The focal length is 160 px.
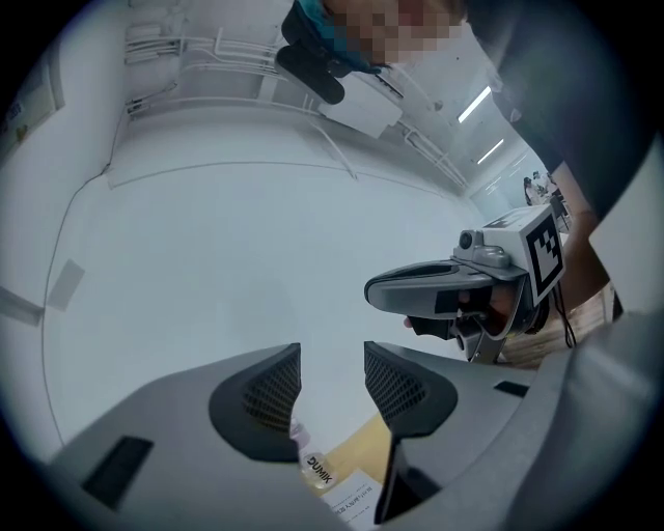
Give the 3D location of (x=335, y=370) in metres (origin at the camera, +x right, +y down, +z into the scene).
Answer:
(0.018, 0.375, 0.497)

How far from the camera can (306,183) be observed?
0.885 m

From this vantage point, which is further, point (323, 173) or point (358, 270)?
point (323, 173)

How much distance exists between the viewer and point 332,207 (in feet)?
2.880

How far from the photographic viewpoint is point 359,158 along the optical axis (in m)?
1.436

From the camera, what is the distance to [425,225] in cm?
137.1

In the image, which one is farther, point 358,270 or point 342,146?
point 342,146

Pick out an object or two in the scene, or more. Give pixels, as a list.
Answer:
- book (353, 506)

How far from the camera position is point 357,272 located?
74.1cm

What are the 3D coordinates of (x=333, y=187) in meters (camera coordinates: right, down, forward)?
(0.020, -0.523, 0.976)

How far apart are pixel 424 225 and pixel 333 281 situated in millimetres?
1226

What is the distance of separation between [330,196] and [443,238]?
134.5 cm

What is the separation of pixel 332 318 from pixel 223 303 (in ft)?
1.290

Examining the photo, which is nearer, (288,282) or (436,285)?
(436,285)

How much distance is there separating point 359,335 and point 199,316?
580mm

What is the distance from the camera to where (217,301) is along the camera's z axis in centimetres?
44.4

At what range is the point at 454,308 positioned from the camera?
9.9cm

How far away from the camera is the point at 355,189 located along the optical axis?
42.61 inches
